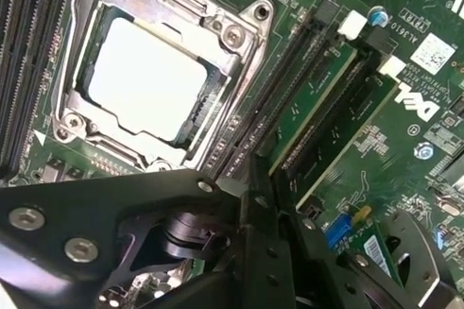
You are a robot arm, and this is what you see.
Is the processor lid too broad to fit between fingers with a 0.8 inches opening?
a: Yes
b: No
a

Horizontally speaking, does the processor lid need to move left or right to be in the middle of the image?
a: right
b: left
a

